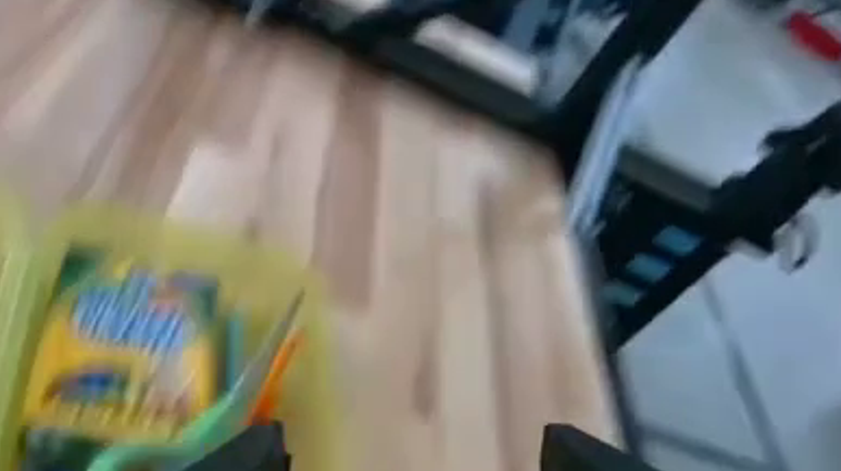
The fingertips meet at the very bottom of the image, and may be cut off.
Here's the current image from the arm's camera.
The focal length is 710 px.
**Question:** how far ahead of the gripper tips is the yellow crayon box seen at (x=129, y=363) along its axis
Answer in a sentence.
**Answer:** The yellow crayon box seen at (x=129, y=363) is 179 mm ahead.

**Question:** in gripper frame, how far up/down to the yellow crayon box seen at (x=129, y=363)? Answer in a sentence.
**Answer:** The gripper's vertical error to the yellow crayon box seen at (x=129, y=363), expressed in its own frame, is 57 mm down.

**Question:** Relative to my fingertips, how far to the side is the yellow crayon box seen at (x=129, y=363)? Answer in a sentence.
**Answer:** My estimate is 109 mm left.

